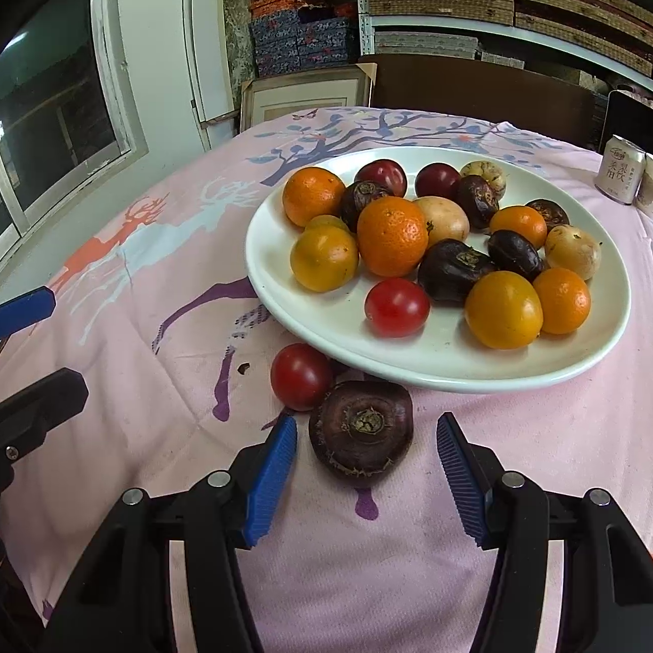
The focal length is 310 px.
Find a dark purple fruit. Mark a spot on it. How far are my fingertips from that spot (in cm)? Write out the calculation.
Where the fingertips would meet: at (371, 426), depth ~ 12.9 cm
Dark purple fruit: at (361, 428), depth ~ 11.7 cm
Forward = object depth - fingertip depth = 11.7 - 12.9 = -1.2 cm
Right of the fingertips ~ -0.4 cm
Down from the fingertips ~ -0.3 cm
Total distance = sqrt(forward**2 + right**2 + down**2) = sqrt((-1.2)**2 + (-0.4)**2 + (-0.3)**2) = 1.3 cm
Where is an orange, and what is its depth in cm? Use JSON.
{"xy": [561, 289], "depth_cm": 13.5}
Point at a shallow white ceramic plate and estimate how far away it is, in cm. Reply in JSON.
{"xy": [443, 357], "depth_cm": 14.9}
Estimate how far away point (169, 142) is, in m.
0.914
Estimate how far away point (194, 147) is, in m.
1.038
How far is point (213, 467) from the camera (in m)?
0.124
